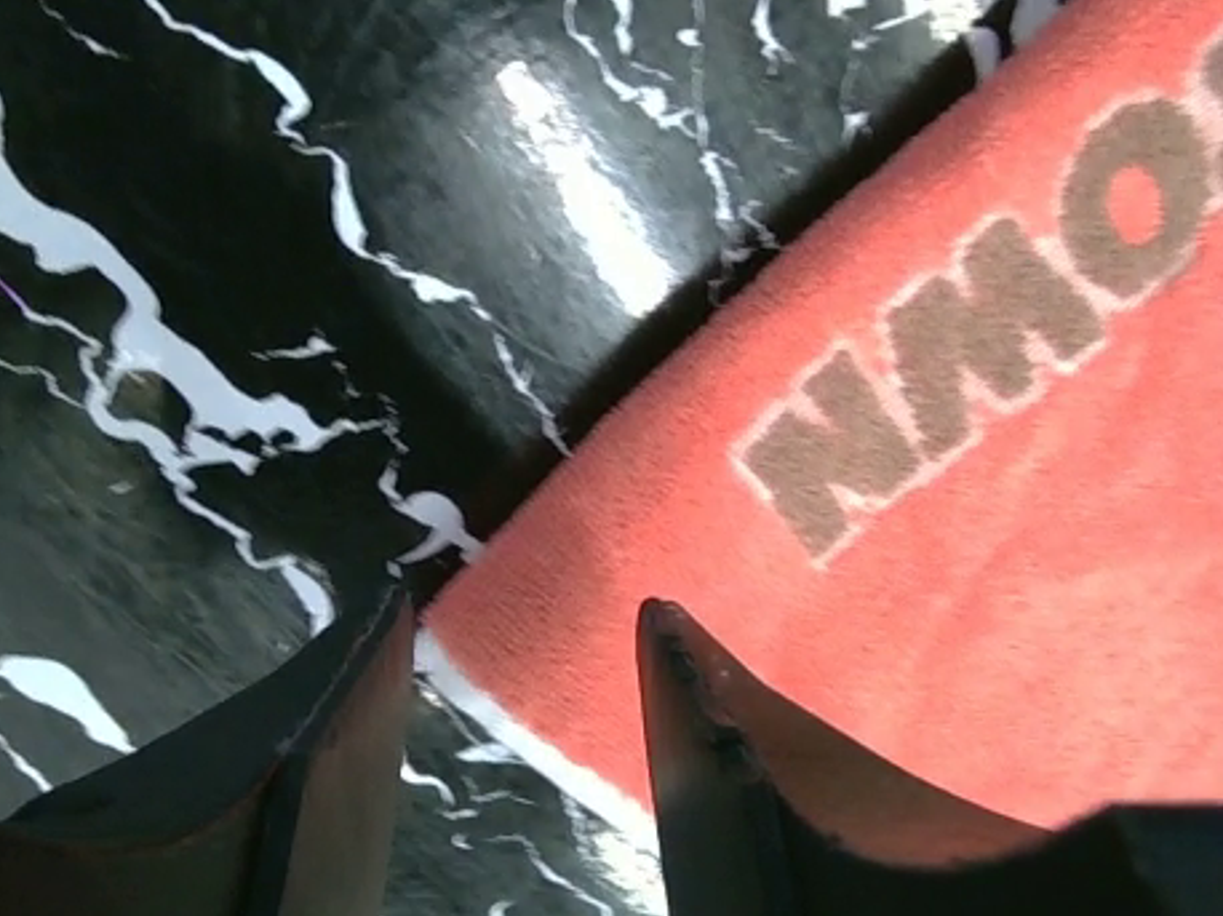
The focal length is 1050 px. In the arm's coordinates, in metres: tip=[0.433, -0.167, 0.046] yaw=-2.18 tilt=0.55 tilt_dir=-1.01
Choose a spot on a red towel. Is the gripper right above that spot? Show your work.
Red towel: pixel (1018, 476)
Going straight down, the gripper lands at: (490, 551)
Error right in the image ≈ 0.096 m
Error up in the image ≈ 0.008 m
Image right, in the arm's axes = (cos(yaw), sin(yaw)) = (cos(-2.18), sin(-2.18)) = (-0.572, -0.820)
Image up, in the arm's axes = (-sin(yaw), cos(yaw)) = (0.820, -0.572)
Move = error right × image right + error up × image up = 0.096 × (-0.572, -0.820) + 0.008 × (0.820, -0.572) = (-0.048, -0.083) m
Goal = tip + move = (0.433, -0.167) + (-0.048, -0.083) = (0.385, -0.250) m
Length of the move = √((-0.048)² + (-0.083)²) = 0.096 m
Lined up (within 0.02 m)? 0.096 ≥ 0.02, so no
